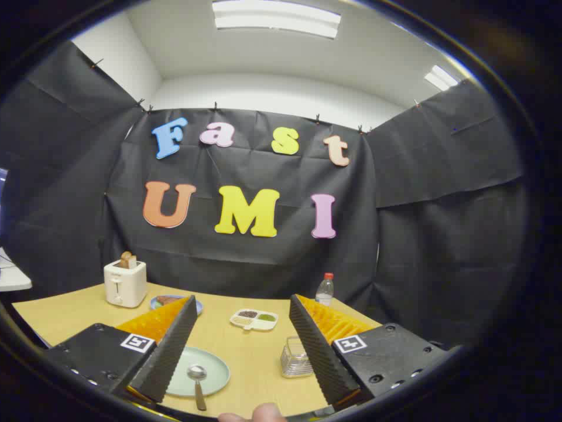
Quick one: depth of the white divided dish at (253, 320)? (Unit: m)
Answer: roughly 0.546 m
Which is further into the scene, point (139, 123) or the white toaster at (124, 283)?
Answer: point (139, 123)
I'm trying to tell which is farther from the camera, point (348, 200) or point (261, 334).
Answer: point (348, 200)
I'd like the distance from the camera to point (380, 286). (Unit: m)
Answer: roughly 1.055 m
Please give distance of the white toaster at (124, 283) from the white divided dish at (253, 320). (Unit: m)
Answer: roughly 0.455 m
Find the depth of point (140, 146). (Unit: m)
Answer: roughly 0.952 m
